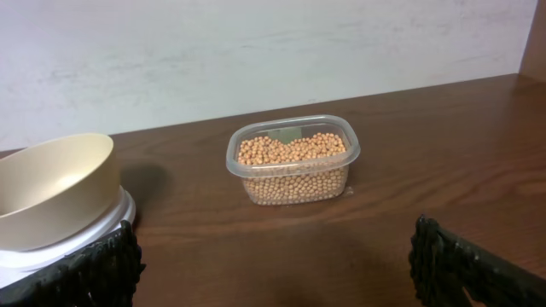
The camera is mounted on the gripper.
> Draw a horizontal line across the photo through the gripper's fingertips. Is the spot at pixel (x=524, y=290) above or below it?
below
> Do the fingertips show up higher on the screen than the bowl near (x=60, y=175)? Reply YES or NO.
NO
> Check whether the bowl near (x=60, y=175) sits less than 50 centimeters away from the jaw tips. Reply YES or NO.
YES
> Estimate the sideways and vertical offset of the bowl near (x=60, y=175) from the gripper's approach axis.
29.1 centimeters left; 11.4 centimeters down
